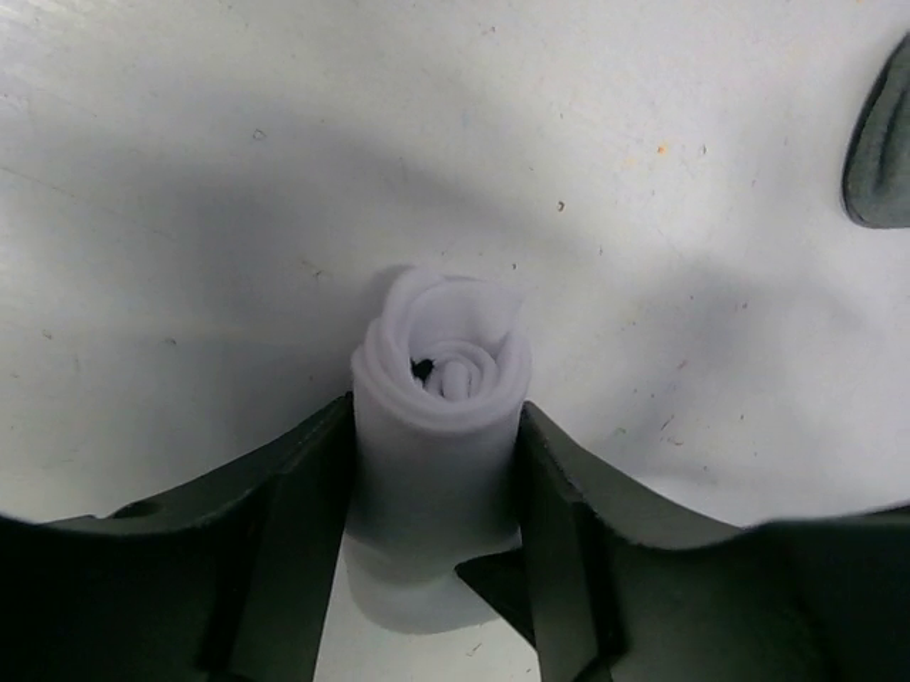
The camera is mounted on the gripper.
[request] how far the grey sock seen at (876,174) from gripper fingers
A rough figure will do.
[reply] Roughly 23cm
